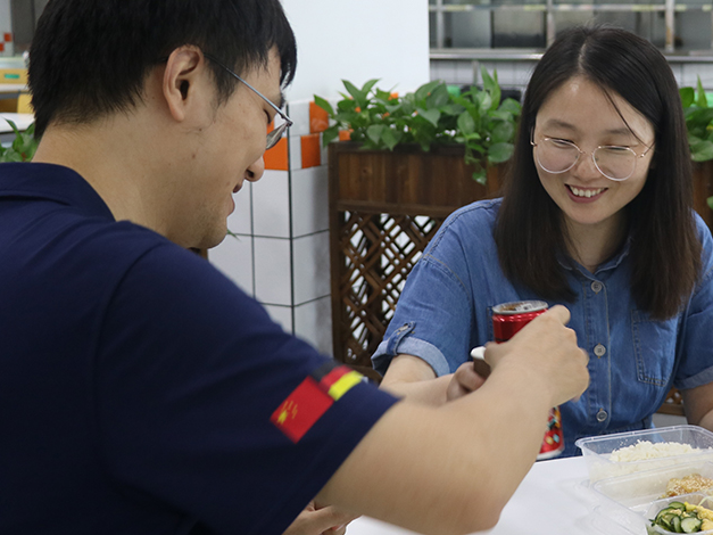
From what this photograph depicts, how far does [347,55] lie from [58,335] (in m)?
3.26

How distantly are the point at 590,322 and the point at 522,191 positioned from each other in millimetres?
273

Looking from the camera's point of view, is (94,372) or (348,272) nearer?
(94,372)

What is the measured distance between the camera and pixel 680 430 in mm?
1431

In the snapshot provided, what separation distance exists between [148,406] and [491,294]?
3.62ft

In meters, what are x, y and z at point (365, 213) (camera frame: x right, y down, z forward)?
(0.03, -0.20, 3.49)

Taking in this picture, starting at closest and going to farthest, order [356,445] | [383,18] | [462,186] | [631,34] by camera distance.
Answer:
1. [356,445]
2. [631,34]
3. [462,186]
4. [383,18]

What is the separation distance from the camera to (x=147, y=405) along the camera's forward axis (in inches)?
27.5

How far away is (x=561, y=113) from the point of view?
161 centimetres

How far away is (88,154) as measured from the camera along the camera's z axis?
851mm

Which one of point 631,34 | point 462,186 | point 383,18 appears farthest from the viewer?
point 383,18

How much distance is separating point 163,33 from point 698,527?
81cm

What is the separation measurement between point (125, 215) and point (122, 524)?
10.9 inches

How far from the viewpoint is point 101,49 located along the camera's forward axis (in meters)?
0.84

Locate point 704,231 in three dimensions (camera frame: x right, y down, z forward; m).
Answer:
(0.67, -0.07, 1.78)

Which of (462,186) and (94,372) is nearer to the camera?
(94,372)

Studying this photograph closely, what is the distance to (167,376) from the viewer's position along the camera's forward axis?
695mm

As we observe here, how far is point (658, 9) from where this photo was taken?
8273mm

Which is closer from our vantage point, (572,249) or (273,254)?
(572,249)

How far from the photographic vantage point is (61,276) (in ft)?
2.34

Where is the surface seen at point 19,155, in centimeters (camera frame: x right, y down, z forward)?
(-101, -34, 282)

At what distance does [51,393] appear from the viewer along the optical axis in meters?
0.71

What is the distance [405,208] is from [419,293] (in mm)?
1711
